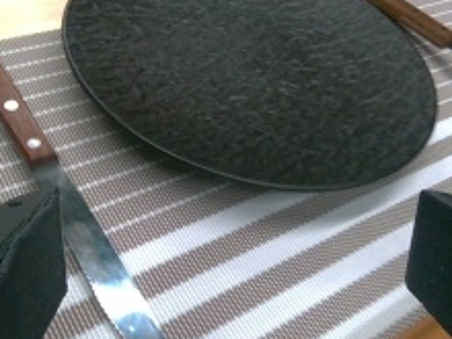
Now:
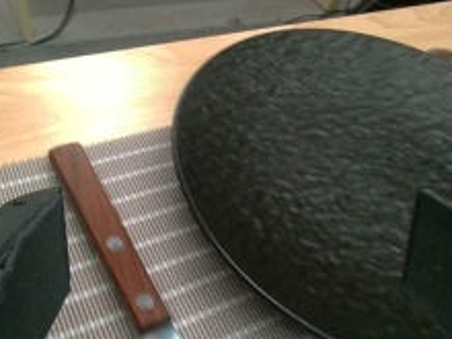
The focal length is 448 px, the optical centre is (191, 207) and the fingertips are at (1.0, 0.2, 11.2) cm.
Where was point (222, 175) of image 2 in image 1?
[108, 55]
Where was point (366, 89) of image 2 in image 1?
out of view
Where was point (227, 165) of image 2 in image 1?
[112, 48]
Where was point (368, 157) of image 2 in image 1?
[242, 47]
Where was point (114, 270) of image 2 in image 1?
[10, 124]
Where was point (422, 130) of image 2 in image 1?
[290, 28]
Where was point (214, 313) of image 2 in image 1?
[99, 160]
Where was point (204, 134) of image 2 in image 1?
[93, 24]
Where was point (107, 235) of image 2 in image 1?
[5, 99]
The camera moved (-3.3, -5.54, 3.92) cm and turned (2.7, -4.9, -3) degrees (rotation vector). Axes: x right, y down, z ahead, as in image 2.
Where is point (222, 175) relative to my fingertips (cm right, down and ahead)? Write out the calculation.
Same point in image 1: (108, 55)
Lens distortion: small
With the camera's turn undone = (108, 55) rotated by (-2.7, 4.9, 3) degrees = (155, 77)
Shift in y = 77 − 175 = -98 px
Pixels from centre = 77 − 207 = -130 px
Depth = (focal length × move down − pixels from centre × move ahead) / shift = (448 × (-5.54) − (-130) × 3.92) / (-98) = (-2481.92 − (-509.6)) / (-98) = -1972.32 / (-98) = 20.1 cm
Right of the camera = (x − centre x) × depth / focal length = (222 − 191) × 20.1 / 448 = 1.4 cm
Down from the camera = (y − centre y) × depth / focal length = (175 − 207) × 20.1 / 448 = -1.4 cm
From the fingertips = (right, down, depth) − fingertips = (1.4, -1.4, 20.1) − (1.0, 0.2, 11.2) = (0.4, -1.6, 8.9) cm
Would closing now pinch that exact spot? no
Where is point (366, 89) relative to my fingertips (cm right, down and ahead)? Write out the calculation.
Same point in image 1: out of view, so can't triangulate
Estimated depth ≈ 25.7 cm
Right of the camera ≈ 10.2 cm
Down from the camera ≈ -6.8 cm
From the fingertips = (right, down, depth) − fingertips = (10.2, -6.8, 25.7) − (1.0, 0.2, 11.2) = (9.2, -7.0, 14.5) cm
Would closing now pinch that exact spot? no
